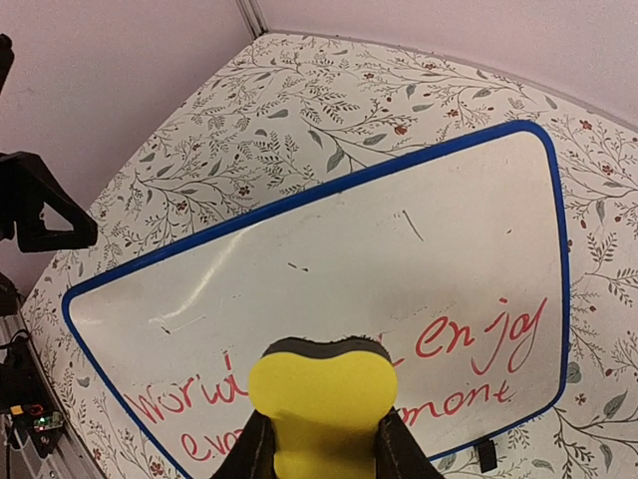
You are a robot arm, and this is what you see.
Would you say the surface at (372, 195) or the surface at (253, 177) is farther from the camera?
the surface at (253, 177)
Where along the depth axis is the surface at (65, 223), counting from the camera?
46.6 cm
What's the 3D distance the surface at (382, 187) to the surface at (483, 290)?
7.9 cm
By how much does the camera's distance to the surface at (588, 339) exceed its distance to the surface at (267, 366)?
14.7 cm
